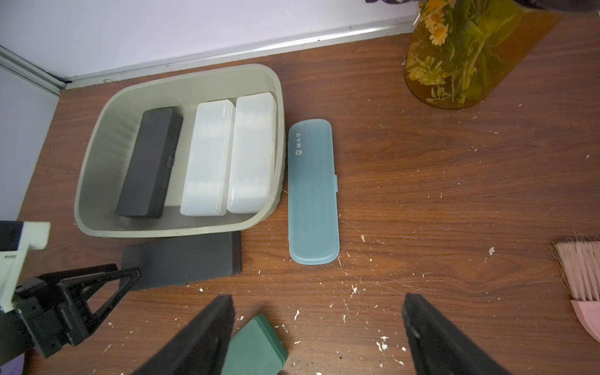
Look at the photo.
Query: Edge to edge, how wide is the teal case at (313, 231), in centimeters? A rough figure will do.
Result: 8 centimeters wide.
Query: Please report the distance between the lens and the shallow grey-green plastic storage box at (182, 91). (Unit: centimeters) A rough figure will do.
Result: That's 39 centimeters.
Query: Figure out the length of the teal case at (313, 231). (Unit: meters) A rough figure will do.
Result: Maybe 0.22 meters.
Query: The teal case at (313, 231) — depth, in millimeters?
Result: 311 millimeters from the camera.
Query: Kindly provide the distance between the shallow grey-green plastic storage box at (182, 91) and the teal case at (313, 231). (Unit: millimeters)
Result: About 342 millimeters.
